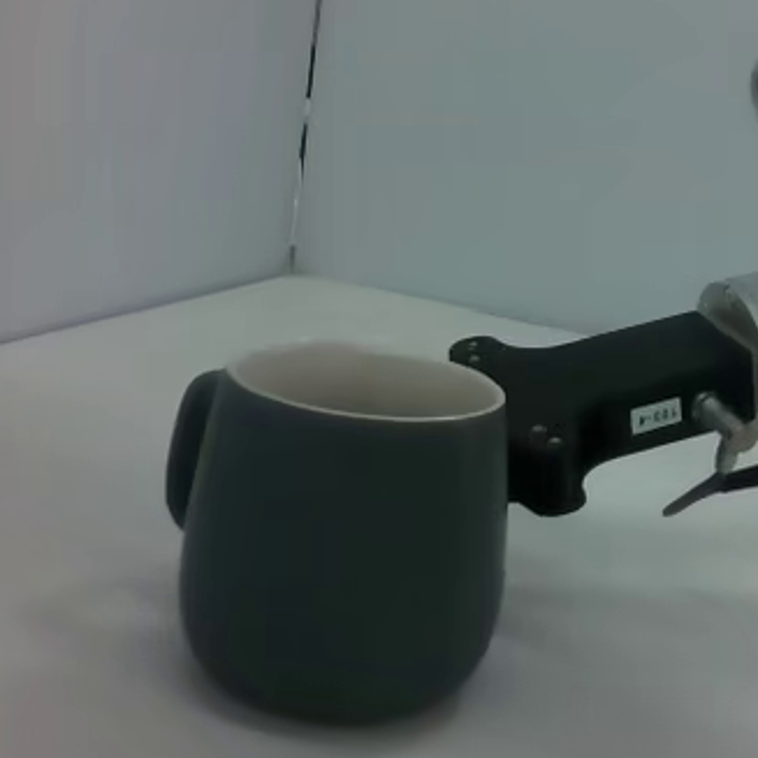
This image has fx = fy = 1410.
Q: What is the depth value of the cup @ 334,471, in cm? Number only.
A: 37.6
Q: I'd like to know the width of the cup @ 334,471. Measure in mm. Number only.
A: 92
